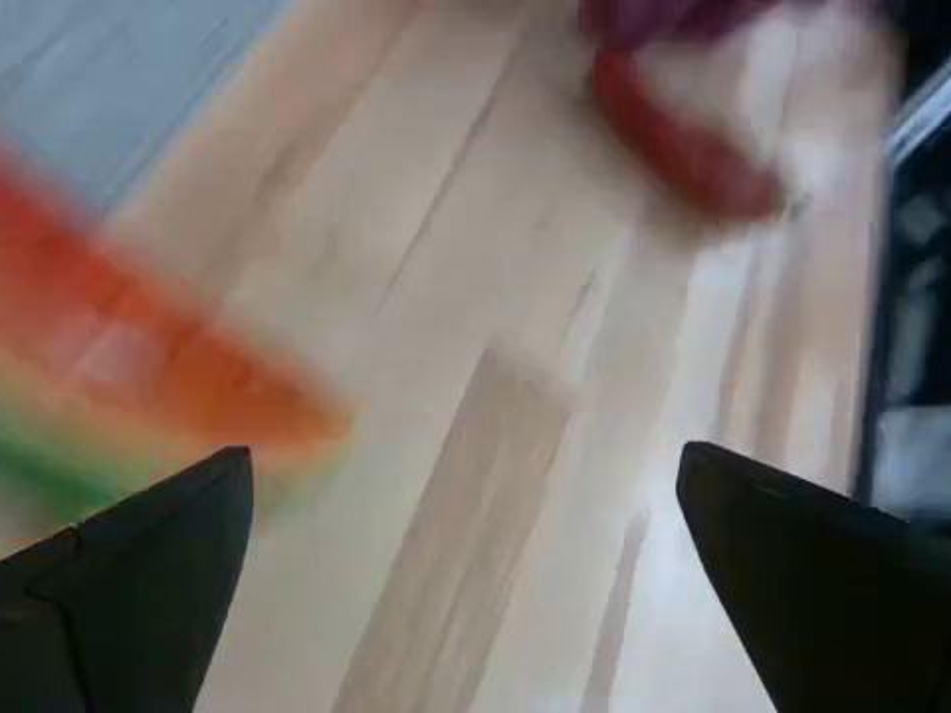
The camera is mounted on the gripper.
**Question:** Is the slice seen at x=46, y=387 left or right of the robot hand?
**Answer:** Left.

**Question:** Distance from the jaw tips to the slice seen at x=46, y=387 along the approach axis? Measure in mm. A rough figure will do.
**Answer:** 61mm.

